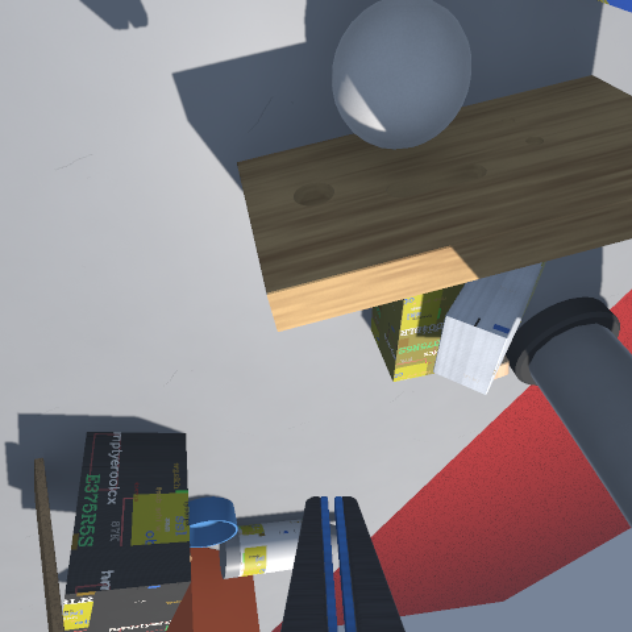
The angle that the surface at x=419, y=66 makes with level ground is 24 deg.
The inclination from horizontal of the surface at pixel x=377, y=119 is 39 deg.
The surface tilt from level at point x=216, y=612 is 90 deg.
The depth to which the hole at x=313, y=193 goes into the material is 0.3 inches.
